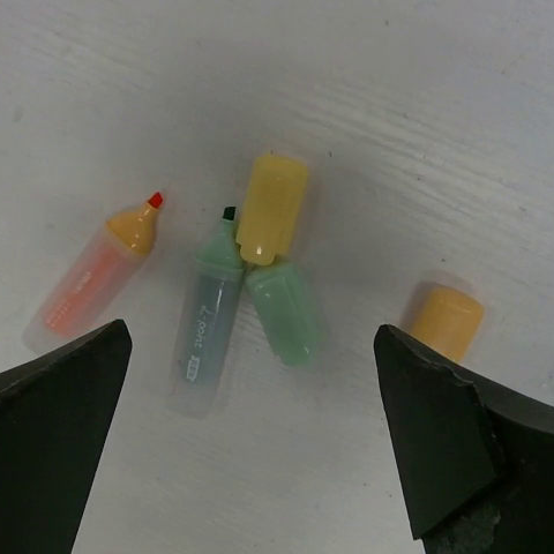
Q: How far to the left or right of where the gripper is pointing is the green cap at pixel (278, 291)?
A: Right 1.0 cm.
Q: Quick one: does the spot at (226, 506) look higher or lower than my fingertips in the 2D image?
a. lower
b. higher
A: a
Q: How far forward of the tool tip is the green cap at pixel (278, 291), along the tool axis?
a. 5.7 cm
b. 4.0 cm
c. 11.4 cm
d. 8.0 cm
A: b
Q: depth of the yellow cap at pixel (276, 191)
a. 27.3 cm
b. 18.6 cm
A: b
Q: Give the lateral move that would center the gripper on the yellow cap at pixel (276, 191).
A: Right 0.8 cm.
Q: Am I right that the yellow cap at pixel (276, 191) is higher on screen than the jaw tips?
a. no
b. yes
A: b
